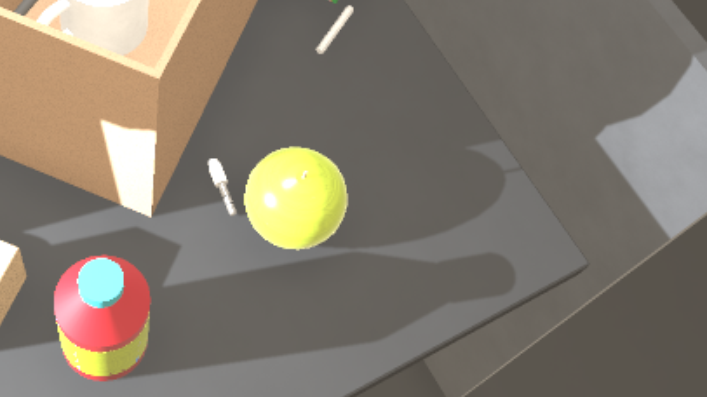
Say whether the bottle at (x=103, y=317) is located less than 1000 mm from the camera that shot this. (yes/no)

Yes.

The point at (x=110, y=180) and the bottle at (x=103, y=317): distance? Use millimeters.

156

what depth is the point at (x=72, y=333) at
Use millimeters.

639

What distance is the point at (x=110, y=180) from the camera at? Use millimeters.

752

